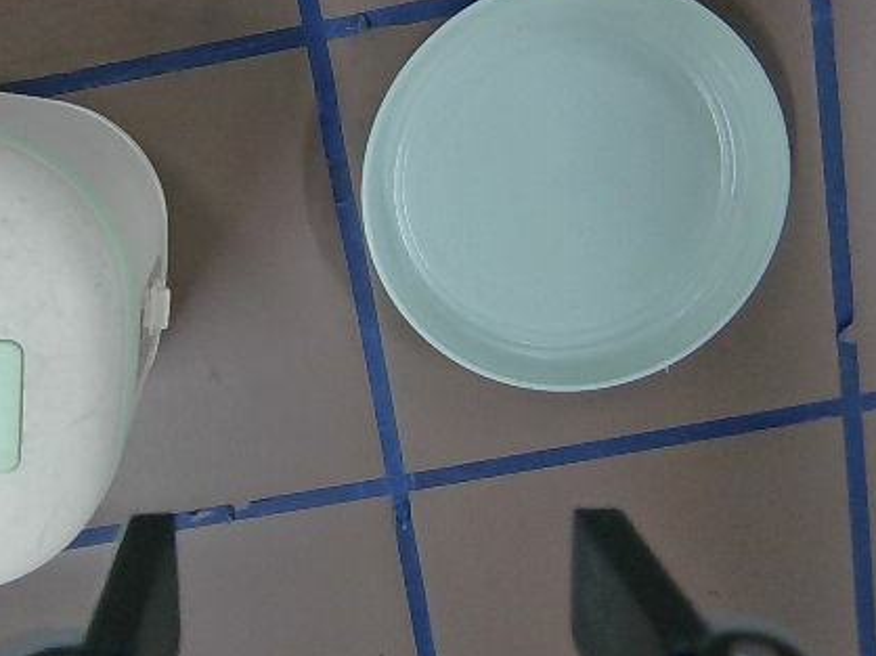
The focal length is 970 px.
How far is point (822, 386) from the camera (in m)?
0.506
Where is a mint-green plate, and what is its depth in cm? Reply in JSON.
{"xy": [577, 185], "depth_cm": 47.5}
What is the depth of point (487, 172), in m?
0.473
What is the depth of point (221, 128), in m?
0.479
